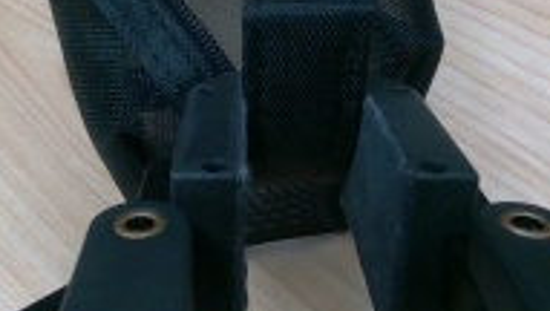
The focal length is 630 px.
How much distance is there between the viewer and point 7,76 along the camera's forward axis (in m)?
0.191

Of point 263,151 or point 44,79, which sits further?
point 44,79

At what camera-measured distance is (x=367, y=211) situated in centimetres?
9.1

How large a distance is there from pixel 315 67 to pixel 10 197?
114mm

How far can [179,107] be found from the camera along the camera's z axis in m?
0.094

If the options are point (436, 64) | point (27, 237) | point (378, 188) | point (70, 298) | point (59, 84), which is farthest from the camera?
point (59, 84)

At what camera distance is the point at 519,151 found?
17.2cm

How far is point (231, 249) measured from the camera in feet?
0.249

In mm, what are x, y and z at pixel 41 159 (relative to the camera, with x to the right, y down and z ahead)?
(-66, 1, 174)

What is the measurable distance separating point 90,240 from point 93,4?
0.048 meters

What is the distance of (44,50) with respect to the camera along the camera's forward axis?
0.648 ft

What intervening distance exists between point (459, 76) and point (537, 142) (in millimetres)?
29

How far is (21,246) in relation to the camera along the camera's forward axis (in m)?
0.159

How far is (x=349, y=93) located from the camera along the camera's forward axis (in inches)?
3.56

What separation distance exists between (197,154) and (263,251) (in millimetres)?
83

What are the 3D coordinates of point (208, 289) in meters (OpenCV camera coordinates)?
(-0.008, 0.016, 0.077)

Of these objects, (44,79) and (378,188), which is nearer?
(378,188)

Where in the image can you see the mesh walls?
(102, 30)
